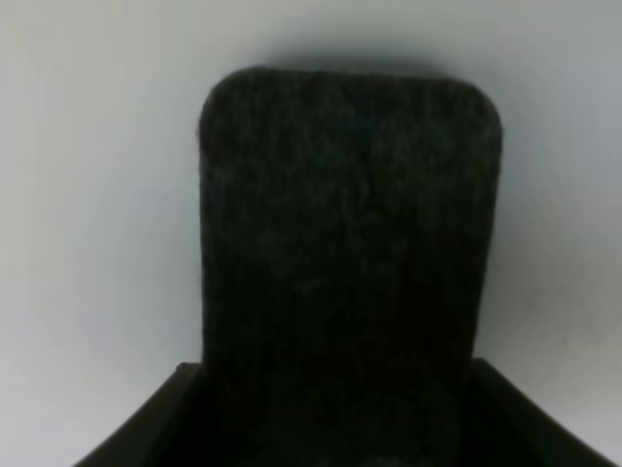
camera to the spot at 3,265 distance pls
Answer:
In this image, the depth of the spot at 3,265 is roughly 12.4 centimeters.
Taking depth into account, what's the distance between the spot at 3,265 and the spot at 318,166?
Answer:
Going straight from the spot at 3,265 to the spot at 318,166 covers 7.3 centimeters.
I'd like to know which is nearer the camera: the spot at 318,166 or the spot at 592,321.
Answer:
Looking at the spot at 318,166 and the spot at 592,321, what sits nearer the lens is the spot at 318,166.
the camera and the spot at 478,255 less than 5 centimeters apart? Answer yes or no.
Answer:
No.
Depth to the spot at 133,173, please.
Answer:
The spot at 133,173 appears at a camera distance of 11.6 centimeters.
